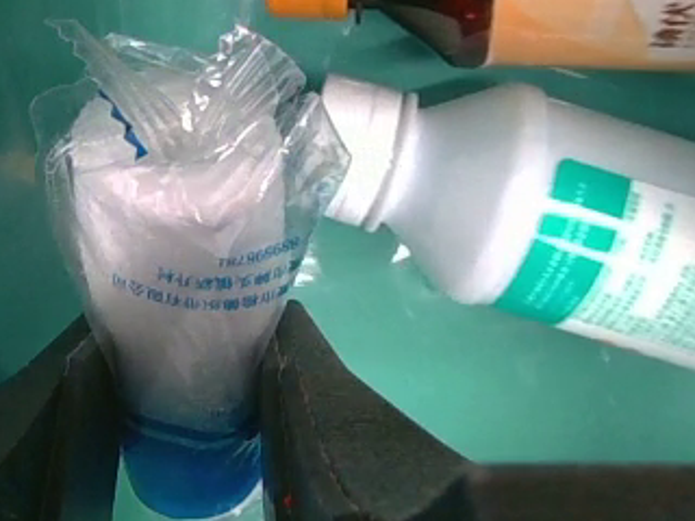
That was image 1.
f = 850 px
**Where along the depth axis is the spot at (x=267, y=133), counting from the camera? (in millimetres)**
104 mm

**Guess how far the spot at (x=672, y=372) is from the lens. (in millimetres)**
220 mm

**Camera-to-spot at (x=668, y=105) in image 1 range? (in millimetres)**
191 mm

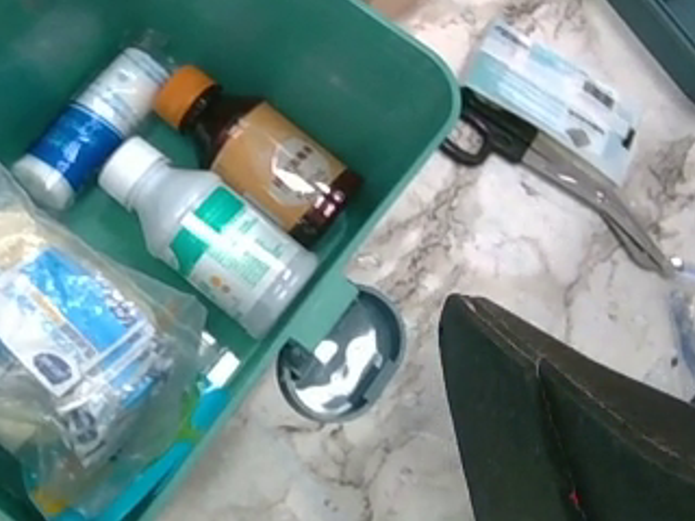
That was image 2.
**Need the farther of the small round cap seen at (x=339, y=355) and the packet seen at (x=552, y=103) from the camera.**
The packet

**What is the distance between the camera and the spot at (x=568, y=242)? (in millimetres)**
452 mm

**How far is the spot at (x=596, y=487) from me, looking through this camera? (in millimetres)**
96 mm

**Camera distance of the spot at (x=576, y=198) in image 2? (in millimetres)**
462 mm

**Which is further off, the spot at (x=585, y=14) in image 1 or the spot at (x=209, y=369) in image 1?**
The spot at (x=585, y=14) in image 1

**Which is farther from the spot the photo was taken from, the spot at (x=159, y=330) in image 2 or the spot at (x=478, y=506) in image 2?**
The spot at (x=159, y=330) in image 2

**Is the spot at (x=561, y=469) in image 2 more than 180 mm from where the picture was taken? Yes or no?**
No

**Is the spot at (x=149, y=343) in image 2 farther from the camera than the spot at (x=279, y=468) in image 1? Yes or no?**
Yes

